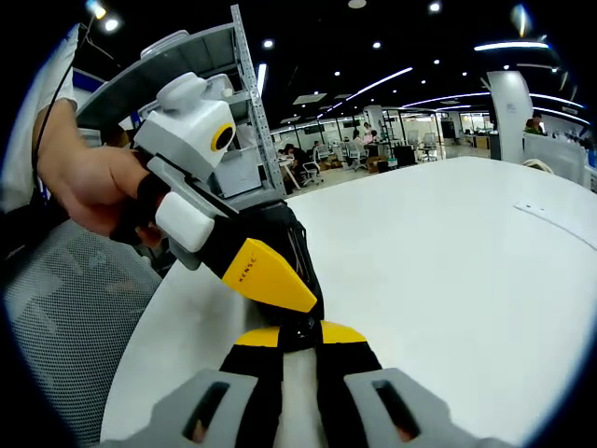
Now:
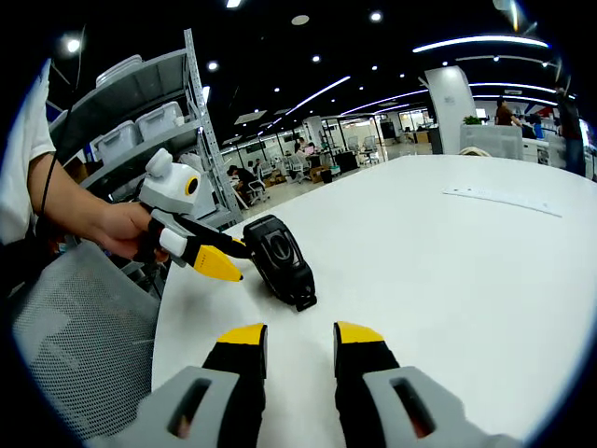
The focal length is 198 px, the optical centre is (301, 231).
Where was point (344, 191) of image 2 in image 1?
[395, 185]
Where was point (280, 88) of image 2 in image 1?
[340, 72]
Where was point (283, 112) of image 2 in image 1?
[343, 97]
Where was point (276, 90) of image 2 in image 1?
[336, 73]
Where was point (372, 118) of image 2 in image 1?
[433, 114]
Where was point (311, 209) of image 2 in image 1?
[354, 198]
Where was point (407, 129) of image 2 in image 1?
[467, 131]
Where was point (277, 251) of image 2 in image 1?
moved
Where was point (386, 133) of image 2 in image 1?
[446, 133]
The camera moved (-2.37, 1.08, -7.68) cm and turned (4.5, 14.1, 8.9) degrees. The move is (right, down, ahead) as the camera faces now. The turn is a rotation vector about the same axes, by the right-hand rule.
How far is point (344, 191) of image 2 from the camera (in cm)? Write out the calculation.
Match in image 1: (395, 185)
Lens distortion: too large to triangulate
Estimated depth ≈ 56.1 cm
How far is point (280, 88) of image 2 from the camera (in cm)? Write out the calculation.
Match in image 1: (340, 72)
Lens distortion: too large to triangulate
Estimated depth ≈ 378.6 cm
